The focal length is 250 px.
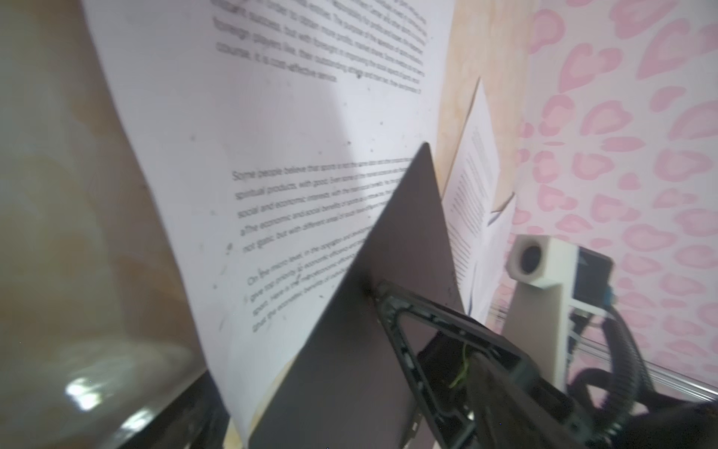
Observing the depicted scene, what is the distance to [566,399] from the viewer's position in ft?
0.414

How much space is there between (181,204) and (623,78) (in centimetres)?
62.6

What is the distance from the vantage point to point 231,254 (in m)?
0.092

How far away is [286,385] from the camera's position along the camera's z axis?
126 millimetres

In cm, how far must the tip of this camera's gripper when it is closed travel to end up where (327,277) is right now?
4.9

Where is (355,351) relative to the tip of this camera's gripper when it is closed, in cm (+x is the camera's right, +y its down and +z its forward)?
(0.4, 3.0, 7.6)

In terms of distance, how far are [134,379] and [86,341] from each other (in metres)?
0.018

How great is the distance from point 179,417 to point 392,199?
142mm

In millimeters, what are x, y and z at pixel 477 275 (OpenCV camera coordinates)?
(228, 87, 450)

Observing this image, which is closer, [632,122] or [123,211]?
[123,211]

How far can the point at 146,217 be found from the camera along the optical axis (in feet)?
0.230

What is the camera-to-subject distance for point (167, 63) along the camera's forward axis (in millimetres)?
68

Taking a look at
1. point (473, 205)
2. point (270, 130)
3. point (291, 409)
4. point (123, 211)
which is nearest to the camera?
point (123, 211)

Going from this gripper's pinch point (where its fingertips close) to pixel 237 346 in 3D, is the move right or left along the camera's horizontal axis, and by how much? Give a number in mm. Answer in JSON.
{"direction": "left", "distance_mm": 44}

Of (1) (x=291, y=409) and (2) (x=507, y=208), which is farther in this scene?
(2) (x=507, y=208)

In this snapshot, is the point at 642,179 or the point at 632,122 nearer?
the point at 632,122

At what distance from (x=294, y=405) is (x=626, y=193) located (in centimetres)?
69.2

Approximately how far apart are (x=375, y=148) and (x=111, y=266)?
0.123 metres

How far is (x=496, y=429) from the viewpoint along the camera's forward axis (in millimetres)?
76

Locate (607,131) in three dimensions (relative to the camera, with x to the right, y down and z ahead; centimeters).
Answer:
(46.5, -15.5, 45.3)

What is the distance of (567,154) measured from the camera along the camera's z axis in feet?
1.669

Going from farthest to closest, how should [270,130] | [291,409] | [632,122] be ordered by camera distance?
[632,122] → [291,409] → [270,130]

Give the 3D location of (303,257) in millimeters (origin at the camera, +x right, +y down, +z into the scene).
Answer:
(-22, 15, 119)

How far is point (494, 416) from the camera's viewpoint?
76 millimetres

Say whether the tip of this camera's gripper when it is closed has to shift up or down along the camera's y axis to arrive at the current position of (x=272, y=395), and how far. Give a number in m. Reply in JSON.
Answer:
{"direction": "down", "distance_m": 0.026}

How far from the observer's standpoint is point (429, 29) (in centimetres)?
16.6

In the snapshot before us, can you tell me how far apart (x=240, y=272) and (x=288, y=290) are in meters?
0.026
